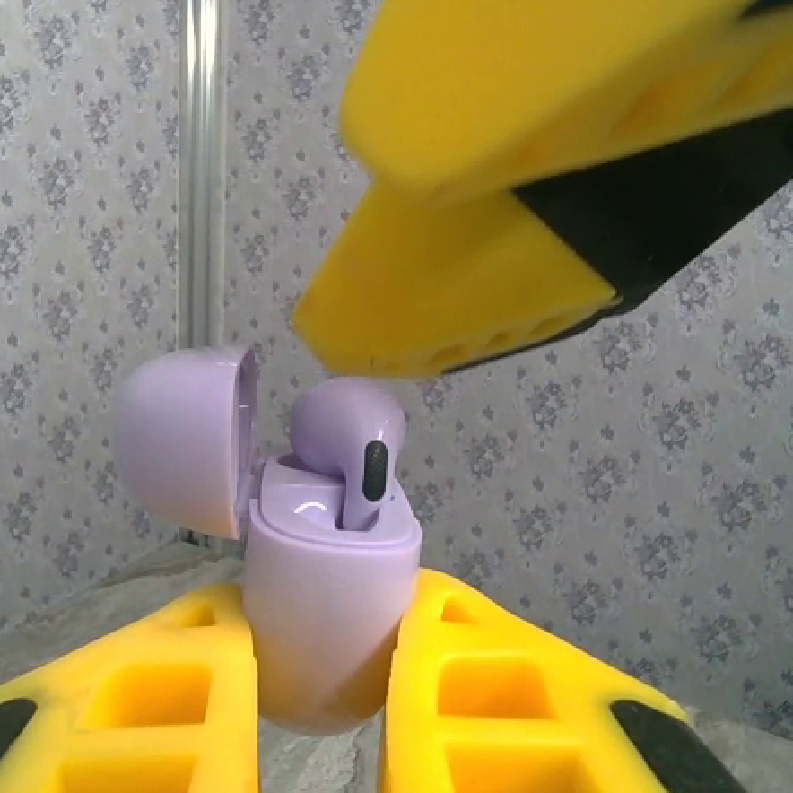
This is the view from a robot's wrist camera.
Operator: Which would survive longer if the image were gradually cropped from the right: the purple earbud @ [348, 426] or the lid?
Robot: The lid.
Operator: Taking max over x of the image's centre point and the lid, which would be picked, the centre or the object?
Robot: The centre.
